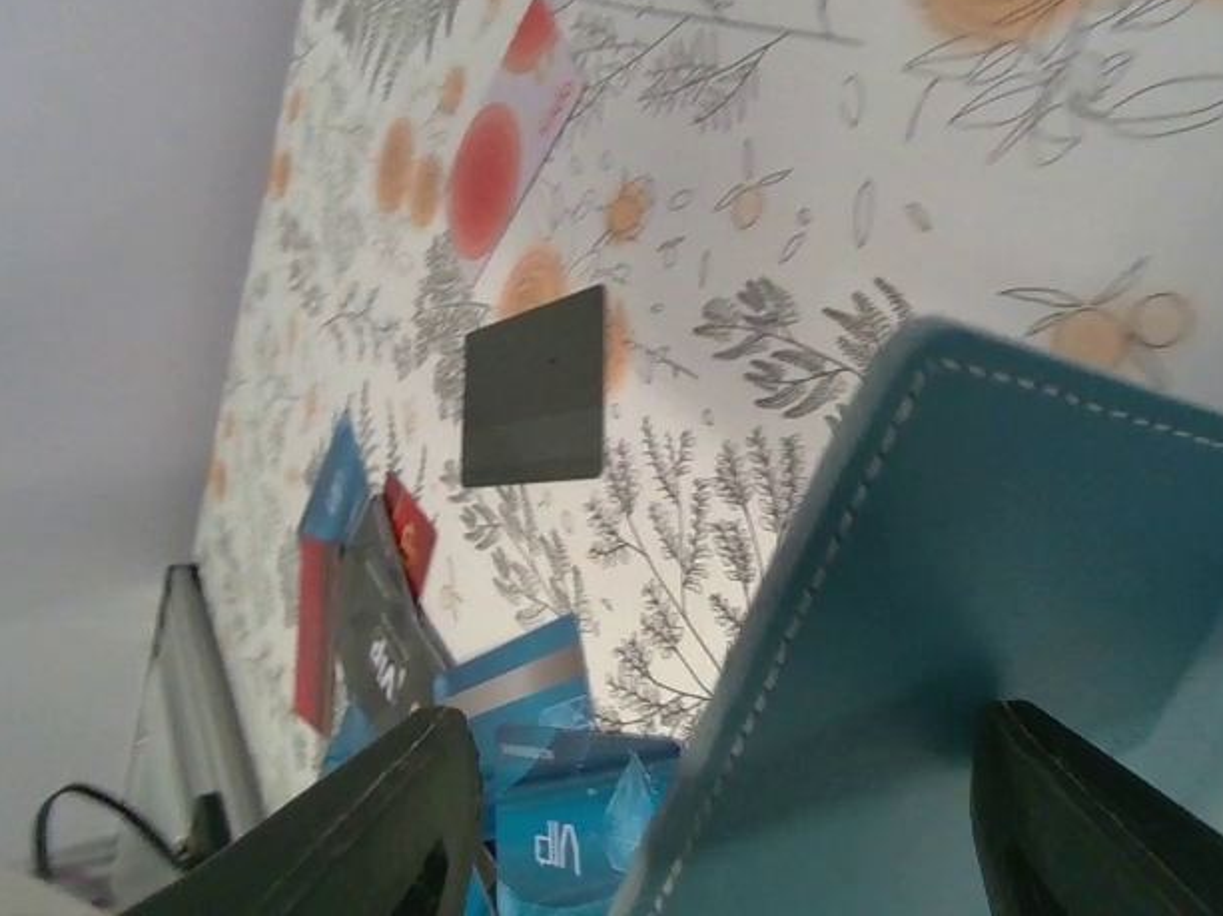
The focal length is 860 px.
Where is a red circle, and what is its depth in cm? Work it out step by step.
Location: (487, 156)
Endpoints: (480, 259), (488, 107)
Size in the image = √((488 - 480)² + (259 - 107)²) = 152 px
Real size ≈ 5.4 cm
Distance = focal length × real size / size in the image = 860 × 5.4 / 152 = 30.6 cm
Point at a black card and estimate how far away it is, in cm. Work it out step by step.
Location: (535, 356)
Endpoints: (531, 481), (534, 309)
Size in the image = √((534 - 531)² + (481 - 309)²) = 172 px
Real size ≈ 5.3 cm
Distance = focal length × real size / size in the image = 860 × 5.3 / 172 = 26.5 cm
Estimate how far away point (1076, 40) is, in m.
0.140
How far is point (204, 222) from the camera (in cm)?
54.1
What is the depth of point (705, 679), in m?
0.196
